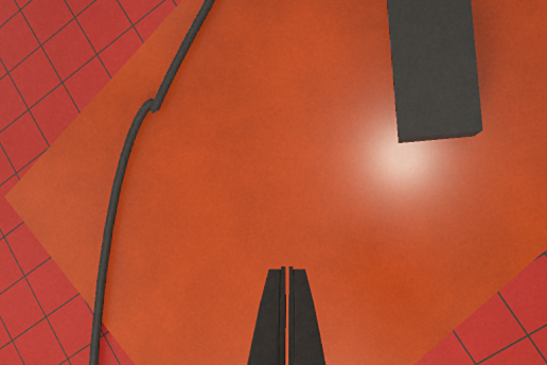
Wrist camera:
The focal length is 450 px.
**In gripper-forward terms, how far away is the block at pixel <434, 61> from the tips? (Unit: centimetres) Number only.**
12.6

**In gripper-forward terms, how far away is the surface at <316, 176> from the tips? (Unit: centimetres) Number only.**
12.7

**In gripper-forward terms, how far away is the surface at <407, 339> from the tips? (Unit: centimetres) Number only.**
6.7

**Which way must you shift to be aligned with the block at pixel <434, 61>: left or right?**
right

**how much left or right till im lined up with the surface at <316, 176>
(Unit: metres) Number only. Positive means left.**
-0.016

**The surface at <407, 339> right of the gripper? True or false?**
True.

